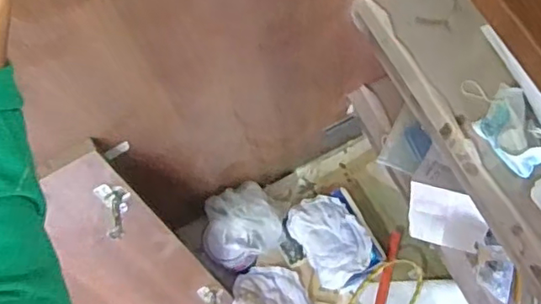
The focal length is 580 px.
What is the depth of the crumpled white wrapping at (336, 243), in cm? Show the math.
Endpoints: (304, 200), (355, 283)
Real span ≈ 19.7 cm
Span in the image = √((355 − 304)² + (283 − 200)²) = 97 px
Depth = focal length × real span / span in the image = 580 × 19.7 / 97 = 117.8 cm
